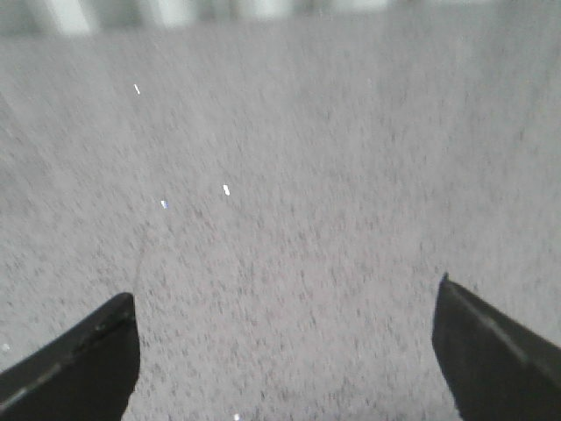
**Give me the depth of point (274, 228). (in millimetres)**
about 339 millimetres

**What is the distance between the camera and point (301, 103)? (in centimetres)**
about 45.2 centimetres

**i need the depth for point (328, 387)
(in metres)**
about 0.256 metres

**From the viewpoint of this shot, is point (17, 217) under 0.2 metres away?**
no

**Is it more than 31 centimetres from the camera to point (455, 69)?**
yes

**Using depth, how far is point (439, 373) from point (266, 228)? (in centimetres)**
about 15.5 centimetres

